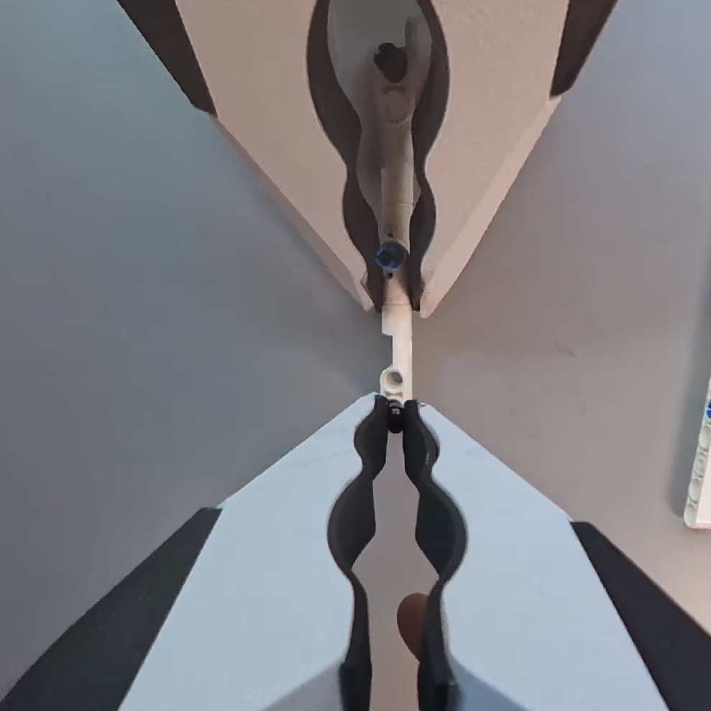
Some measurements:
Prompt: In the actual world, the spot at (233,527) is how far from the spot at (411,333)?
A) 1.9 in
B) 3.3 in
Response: B)

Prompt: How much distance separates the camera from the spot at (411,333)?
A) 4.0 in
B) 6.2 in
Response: B)

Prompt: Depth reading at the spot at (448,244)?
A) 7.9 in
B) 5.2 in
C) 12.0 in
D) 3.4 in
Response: B)

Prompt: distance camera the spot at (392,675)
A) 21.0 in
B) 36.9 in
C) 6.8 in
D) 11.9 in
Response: C)

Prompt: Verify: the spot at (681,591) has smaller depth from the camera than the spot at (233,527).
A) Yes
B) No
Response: B)

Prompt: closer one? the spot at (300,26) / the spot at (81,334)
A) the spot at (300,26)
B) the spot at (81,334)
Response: A)

